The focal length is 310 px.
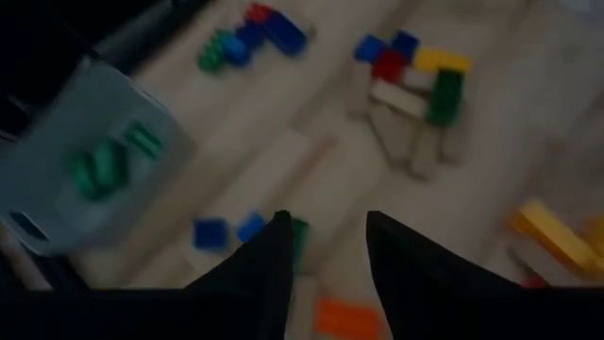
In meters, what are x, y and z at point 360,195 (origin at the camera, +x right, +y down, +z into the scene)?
(0.067, 0.026, 0.360)

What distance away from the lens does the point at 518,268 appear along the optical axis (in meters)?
0.32

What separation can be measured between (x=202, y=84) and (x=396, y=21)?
0.29 m

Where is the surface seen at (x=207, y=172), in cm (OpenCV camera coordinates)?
(-12.4, -0.1, 39.2)

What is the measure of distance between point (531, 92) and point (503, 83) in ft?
0.11

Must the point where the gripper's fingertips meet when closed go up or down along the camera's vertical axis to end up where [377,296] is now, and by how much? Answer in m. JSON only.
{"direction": "down", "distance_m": 0.112}

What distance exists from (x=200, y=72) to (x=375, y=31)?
0.849ft

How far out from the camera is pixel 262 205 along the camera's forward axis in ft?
1.21

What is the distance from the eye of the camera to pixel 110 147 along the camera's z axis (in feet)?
1.25

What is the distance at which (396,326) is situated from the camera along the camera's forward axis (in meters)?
0.08

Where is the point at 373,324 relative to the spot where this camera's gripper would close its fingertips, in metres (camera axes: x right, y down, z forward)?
(0.058, 0.130, 0.190)

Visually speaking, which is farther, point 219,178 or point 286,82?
point 286,82

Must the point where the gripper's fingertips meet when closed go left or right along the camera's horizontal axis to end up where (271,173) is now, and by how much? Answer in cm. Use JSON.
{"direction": "left", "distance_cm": 5.1}

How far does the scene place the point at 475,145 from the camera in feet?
1.19

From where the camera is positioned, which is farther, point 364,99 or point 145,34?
point 145,34

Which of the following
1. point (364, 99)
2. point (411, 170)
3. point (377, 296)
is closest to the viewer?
point (377, 296)

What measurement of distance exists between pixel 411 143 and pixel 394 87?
0.247ft

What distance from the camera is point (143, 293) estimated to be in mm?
35

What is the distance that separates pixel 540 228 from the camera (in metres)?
0.30

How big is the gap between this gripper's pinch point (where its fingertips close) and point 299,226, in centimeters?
23.3

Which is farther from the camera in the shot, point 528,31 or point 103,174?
point 528,31

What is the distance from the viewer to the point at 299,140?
0.39 m

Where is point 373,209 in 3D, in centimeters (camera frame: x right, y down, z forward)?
(8.0, 4.2, 35.3)

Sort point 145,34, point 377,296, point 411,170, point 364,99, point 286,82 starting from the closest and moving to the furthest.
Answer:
point 377,296 < point 411,170 < point 364,99 < point 286,82 < point 145,34

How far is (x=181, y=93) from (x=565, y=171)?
49.4 cm

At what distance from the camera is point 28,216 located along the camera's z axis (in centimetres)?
34.1

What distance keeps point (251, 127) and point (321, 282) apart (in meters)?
0.21
